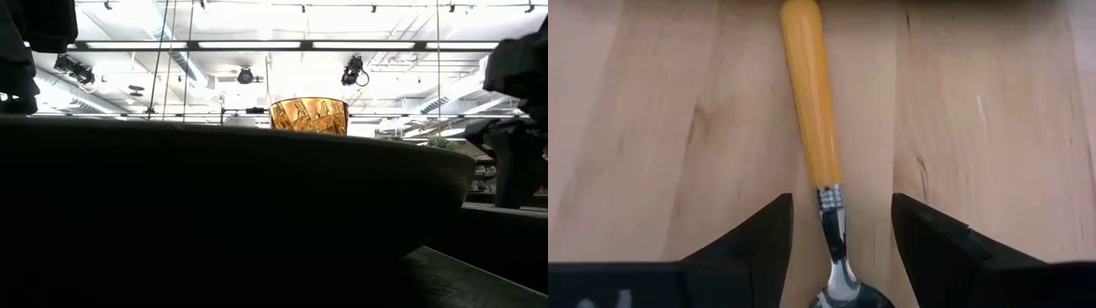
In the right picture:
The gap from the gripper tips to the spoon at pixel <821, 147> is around 2.4 cm.
